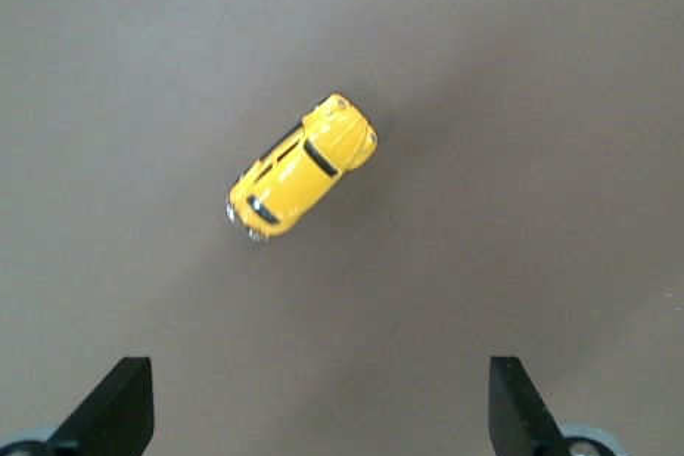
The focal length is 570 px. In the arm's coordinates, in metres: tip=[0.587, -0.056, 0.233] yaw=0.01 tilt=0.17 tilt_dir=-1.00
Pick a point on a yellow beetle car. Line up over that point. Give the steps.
Yellow beetle car: at (332, 140)
Where the gripper would land: (313, 176)
Error right in the picture: about 0.013 m
Error up in the picture: about 0.021 m
Picture right, in the arm's axes = (cos(yaw), sin(yaw)) = (cos(0.01), sin(0.01)) = (1.000, 0.010)
Picture up, in the arm's axes = (-sin(yaw), cos(yaw)) = (-0.010, 1.000)
Move = error right * picture right + error up * picture up = 0.013 * (1.000, 0.010) + 0.021 * (-0.010, 1.000) = (0.013, 0.021) m
Goal = tip + move = (0.587, -0.056) + (0.013, 0.021) = (0.600, -0.035) m
Distance to move = sqrt(0.013^2 + 0.021^2) = 0.025 m
Lined up before the move (within 0.02 m)? 0.025 >= 0.02, so no
